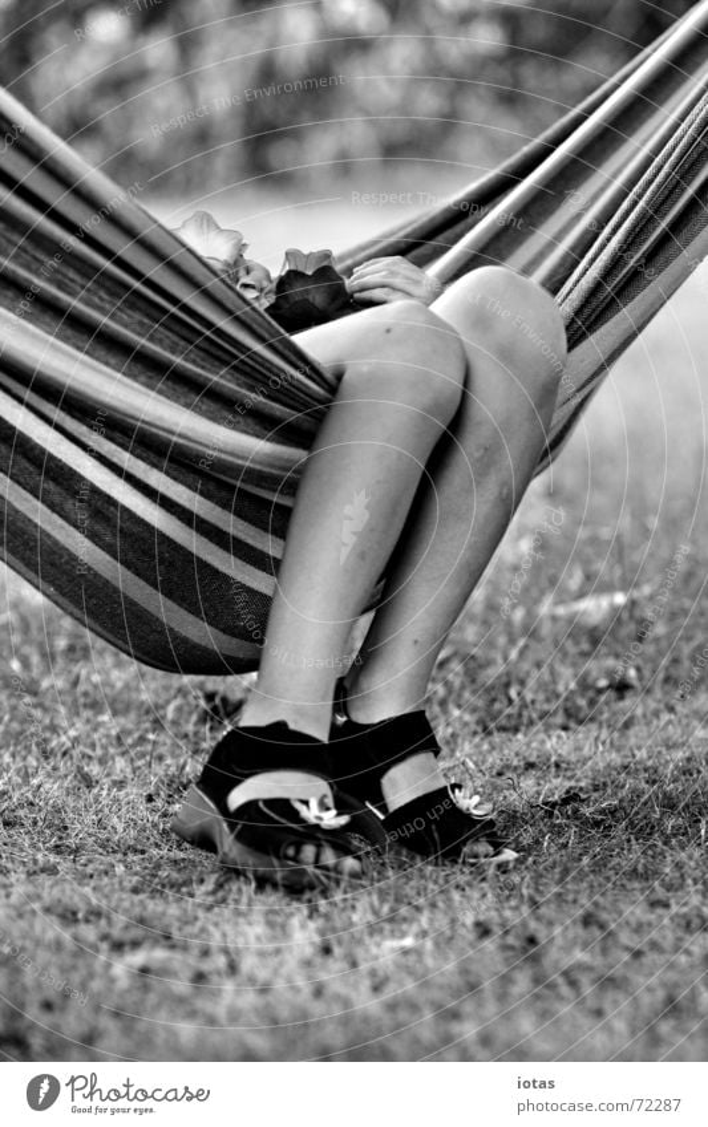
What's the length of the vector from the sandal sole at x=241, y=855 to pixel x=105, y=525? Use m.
approx. 0.3m

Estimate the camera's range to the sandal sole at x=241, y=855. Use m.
approx. 1.3m

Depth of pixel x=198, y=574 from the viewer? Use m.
approx. 1.5m

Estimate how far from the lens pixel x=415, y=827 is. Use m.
approx. 1.4m

